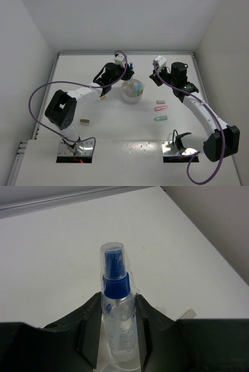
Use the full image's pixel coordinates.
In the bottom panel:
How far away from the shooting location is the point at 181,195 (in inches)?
25.09

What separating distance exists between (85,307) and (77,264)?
26.9cm

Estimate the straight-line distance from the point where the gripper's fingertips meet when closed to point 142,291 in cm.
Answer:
23.5

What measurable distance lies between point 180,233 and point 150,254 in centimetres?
16.6

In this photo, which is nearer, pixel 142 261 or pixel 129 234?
pixel 142 261

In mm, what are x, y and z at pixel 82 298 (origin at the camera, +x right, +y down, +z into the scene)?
(-92, 41, 327)

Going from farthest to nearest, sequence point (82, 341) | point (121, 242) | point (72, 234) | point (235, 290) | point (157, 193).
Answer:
point (157, 193) > point (235, 290) > point (121, 242) > point (72, 234) > point (82, 341)

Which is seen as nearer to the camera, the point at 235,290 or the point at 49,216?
the point at 49,216

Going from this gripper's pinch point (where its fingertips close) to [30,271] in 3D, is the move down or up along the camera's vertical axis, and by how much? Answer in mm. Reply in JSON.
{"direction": "up", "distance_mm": 35}

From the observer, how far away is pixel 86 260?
1.204ft

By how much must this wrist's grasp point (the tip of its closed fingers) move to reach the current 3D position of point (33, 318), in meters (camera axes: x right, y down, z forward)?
(-0.167, 0.056, 0.134)

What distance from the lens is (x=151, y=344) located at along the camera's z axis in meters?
0.06

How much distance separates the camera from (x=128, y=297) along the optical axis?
0.426ft

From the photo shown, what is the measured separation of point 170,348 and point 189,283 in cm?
42.7

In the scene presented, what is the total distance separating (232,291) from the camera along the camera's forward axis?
48.3 centimetres

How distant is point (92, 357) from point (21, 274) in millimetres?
291

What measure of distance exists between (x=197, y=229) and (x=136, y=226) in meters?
0.26

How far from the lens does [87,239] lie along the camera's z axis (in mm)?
393

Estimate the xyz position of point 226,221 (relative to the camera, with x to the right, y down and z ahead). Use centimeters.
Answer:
(37.1, -21.2, 55.4)

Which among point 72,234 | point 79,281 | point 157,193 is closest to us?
point 79,281

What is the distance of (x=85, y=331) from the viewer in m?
0.08

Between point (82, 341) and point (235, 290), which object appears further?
point (235, 290)

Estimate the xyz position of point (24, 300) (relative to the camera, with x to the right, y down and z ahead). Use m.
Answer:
(-0.196, 0.041, 0.291)

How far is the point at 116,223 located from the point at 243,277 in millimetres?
503

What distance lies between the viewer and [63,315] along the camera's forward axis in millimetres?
301

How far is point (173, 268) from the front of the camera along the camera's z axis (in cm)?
44.3

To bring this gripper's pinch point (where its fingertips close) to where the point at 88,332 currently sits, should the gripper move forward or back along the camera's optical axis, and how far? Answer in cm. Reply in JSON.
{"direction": "back", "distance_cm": 6.1}
